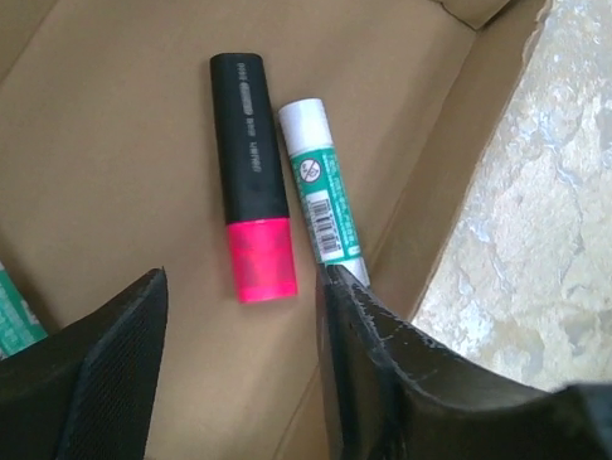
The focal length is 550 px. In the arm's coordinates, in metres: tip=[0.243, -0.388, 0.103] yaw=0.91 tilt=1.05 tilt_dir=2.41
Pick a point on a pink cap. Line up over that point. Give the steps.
Pink cap: pixel (262, 261)
Where the gripper would land: (233, 281)
Offset right in the picture ≈ 0.011 m
Offset up in the picture ≈ 0.009 m
Picture right, in the arm's axes = (cos(yaw), sin(yaw)) = (cos(0.91), sin(0.91)) = (0.614, 0.790)
Picture up, in the arm's axes = (-sin(yaw), cos(yaw)) = (-0.790, 0.614)
Move = offset right × picture right + offset up × picture up = 0.011 × (0.614, 0.790) + 0.009 × (-0.790, 0.614) = (0.000, 0.014) m
New position = tip + move = (0.243, -0.388) + (0.000, 0.014) = (0.243, -0.374) m
Length of the move = √(0.000² + 0.014²) = 0.014 m
Lined up already (within 0.02 m)? 0.014 < 0.02, so yes
